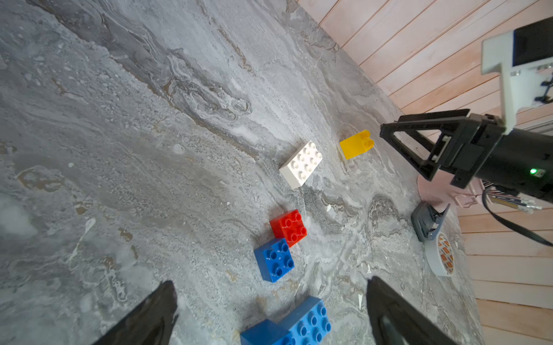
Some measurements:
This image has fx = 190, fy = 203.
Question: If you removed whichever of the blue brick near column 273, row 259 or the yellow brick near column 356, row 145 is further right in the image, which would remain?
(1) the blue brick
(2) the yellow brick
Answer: (1) the blue brick

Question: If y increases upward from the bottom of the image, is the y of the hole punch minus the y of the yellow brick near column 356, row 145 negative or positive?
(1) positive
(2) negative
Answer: (2) negative

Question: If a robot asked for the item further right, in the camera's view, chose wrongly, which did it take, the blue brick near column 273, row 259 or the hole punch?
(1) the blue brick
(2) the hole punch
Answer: (1) the blue brick

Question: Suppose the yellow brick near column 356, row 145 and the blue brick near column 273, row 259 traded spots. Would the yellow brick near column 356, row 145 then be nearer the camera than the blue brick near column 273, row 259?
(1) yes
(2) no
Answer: (1) yes

